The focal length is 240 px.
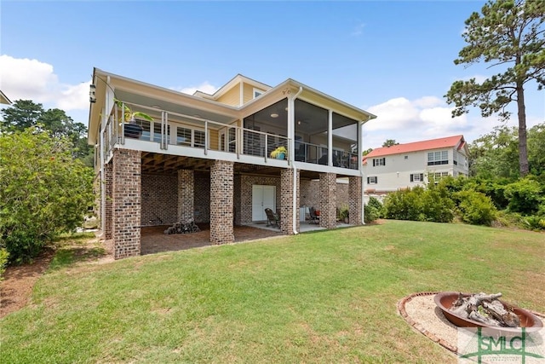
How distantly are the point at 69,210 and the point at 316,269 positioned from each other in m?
6.90

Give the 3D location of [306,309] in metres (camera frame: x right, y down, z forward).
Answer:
(0.51, 1.89, 3.60)

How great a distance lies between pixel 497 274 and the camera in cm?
547

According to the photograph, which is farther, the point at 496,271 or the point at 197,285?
the point at 496,271

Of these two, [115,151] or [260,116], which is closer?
[115,151]

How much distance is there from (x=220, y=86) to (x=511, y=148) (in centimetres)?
2724

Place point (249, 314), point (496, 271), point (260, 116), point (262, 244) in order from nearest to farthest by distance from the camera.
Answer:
point (249, 314)
point (496, 271)
point (262, 244)
point (260, 116)

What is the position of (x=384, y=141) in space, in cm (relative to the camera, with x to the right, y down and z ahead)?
(2592, -946, 5597)

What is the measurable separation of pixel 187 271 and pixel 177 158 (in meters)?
4.28

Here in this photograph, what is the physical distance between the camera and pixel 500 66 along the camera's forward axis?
59.7 ft

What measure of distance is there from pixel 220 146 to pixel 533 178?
2015 cm

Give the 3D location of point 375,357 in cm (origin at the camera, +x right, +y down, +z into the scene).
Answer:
(109, 187, 258)

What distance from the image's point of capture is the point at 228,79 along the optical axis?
14.1m

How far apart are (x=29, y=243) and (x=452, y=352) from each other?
339 inches

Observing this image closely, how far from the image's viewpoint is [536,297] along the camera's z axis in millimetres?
4324

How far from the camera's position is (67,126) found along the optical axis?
4456cm

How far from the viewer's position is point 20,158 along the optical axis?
19.6ft

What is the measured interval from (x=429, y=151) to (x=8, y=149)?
1404 inches

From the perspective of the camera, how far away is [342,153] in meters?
13.2

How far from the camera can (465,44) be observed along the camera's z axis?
1873 centimetres

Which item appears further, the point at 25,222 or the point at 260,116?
the point at 260,116

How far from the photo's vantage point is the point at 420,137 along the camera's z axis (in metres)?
33.4

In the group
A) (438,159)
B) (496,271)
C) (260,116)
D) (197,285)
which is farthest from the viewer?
(438,159)
